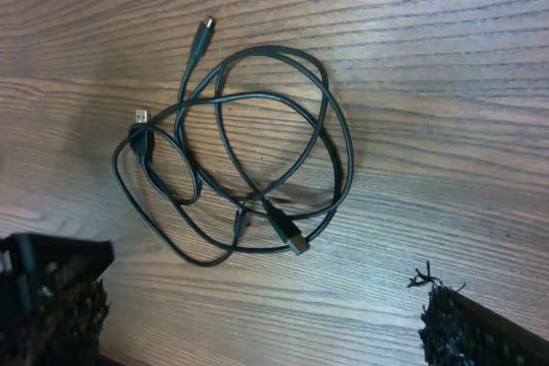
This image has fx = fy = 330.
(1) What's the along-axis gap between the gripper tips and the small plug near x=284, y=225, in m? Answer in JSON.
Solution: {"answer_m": 0.135}
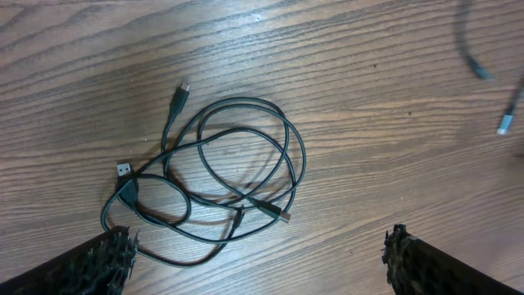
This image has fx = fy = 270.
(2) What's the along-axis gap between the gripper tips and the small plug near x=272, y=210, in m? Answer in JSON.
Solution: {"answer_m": 0.164}
